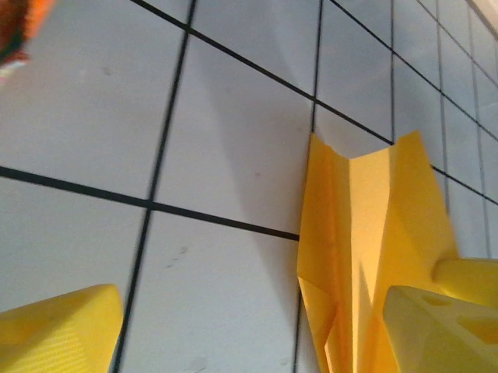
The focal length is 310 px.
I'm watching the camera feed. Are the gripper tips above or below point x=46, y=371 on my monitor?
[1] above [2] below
[1] above
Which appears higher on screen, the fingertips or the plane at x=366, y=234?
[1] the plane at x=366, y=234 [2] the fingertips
[1] the plane at x=366, y=234
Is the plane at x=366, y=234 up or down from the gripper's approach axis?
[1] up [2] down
[2] down
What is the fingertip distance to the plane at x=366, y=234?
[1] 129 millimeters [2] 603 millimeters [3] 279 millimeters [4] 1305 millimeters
[1] 129 millimeters
